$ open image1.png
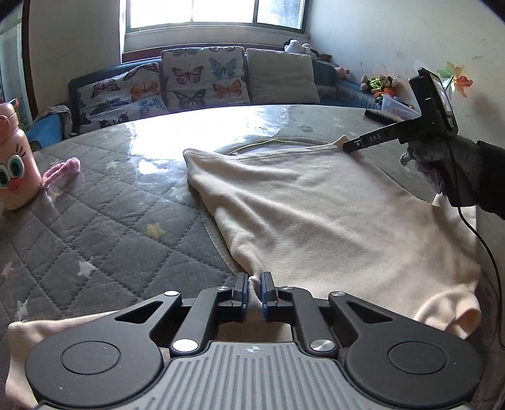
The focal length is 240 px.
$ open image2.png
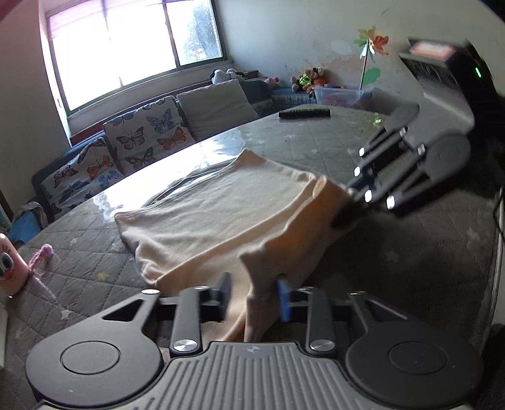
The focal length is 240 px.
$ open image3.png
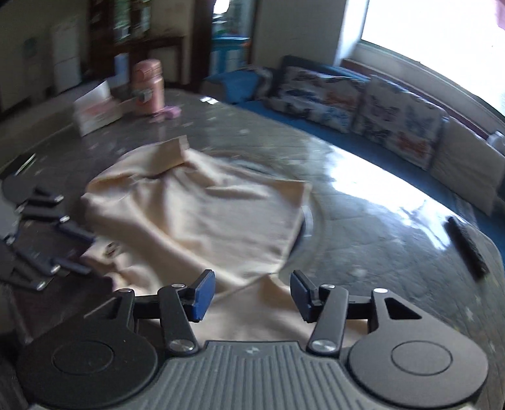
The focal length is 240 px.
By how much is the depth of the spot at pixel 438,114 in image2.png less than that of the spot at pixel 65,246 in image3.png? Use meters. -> 0.11
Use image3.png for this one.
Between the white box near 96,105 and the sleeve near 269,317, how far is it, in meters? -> 0.63
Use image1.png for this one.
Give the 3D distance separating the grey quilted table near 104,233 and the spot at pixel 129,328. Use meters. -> 0.18
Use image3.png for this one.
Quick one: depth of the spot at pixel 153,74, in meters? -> 0.54
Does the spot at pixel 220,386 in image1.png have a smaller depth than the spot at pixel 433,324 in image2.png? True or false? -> True
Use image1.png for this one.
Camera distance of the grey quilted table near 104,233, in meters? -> 0.20
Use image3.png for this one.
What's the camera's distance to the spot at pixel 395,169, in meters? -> 1.26
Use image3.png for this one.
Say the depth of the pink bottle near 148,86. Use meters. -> 0.54
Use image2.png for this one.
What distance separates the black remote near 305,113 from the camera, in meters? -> 0.67
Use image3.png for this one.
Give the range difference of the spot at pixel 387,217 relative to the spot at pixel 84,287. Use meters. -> 0.16
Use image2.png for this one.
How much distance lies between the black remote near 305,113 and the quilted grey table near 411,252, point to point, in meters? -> 0.59
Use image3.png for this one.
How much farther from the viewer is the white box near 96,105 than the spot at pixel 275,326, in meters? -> 0.27
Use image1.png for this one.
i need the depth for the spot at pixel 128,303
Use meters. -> 0.16
